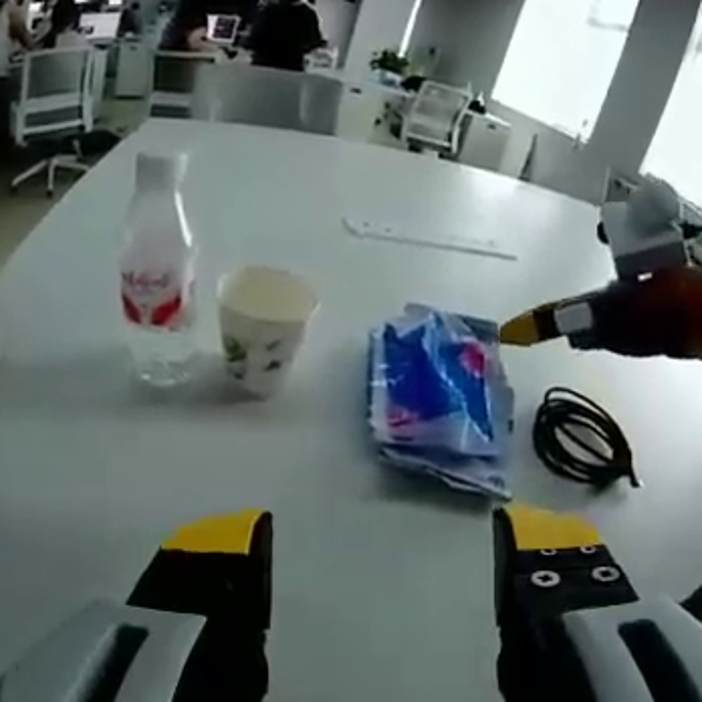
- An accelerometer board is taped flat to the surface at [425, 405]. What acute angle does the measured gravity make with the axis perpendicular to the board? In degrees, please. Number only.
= 36
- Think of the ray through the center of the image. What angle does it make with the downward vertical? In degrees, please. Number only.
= 51
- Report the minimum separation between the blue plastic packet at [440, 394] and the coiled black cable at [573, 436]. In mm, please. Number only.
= 23
